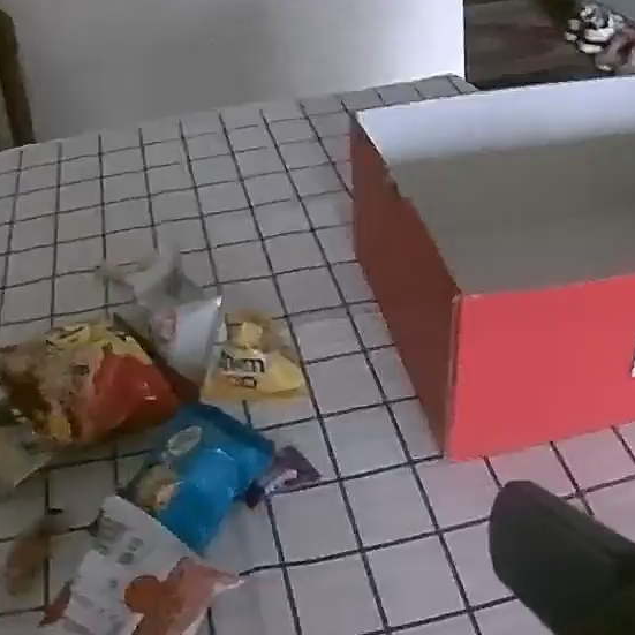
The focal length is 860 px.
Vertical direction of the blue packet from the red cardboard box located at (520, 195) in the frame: down
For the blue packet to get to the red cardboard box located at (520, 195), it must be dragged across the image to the right.
